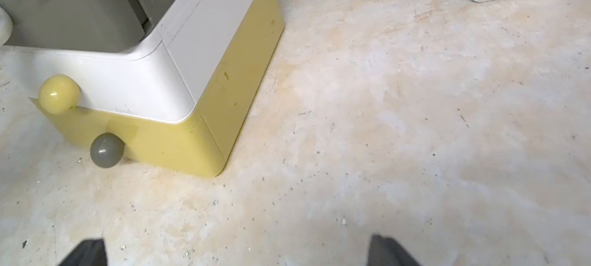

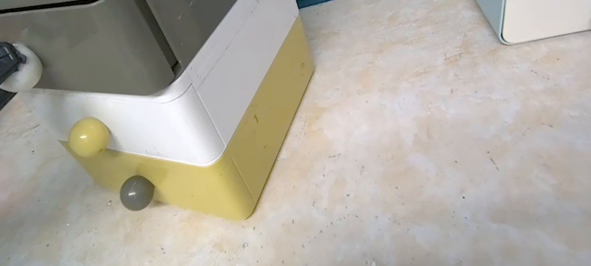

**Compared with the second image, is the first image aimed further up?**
No

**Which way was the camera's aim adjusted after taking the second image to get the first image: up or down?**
Down

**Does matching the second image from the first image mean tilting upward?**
Yes

